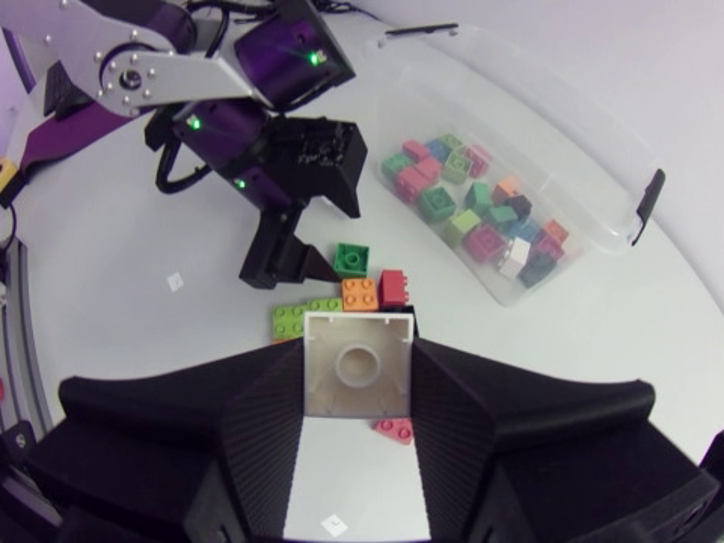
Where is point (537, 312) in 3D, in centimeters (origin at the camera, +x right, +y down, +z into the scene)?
(19.2, 4.7, 34.1)

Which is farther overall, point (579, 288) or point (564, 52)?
point (564, 52)

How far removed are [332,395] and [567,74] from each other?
2.123ft

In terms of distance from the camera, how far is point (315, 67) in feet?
0.523

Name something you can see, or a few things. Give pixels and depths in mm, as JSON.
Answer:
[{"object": "white brick", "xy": [356, 383], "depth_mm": 97}]

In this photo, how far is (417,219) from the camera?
39.0 cm

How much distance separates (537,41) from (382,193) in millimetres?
445

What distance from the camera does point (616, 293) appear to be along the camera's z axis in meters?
0.361

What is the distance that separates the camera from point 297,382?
0.290 ft

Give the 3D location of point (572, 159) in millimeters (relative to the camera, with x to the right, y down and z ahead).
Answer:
(238, -124, 320)

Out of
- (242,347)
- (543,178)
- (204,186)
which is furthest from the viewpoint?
(204,186)

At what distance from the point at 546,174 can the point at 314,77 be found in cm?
15.5

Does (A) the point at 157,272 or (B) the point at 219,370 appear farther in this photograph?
(A) the point at 157,272

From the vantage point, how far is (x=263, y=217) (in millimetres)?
249

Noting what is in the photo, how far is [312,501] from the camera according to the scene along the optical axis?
9.40 inches

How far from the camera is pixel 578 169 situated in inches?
12.56

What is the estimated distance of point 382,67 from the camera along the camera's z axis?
256mm

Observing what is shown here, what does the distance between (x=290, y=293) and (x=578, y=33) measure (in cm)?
61.2
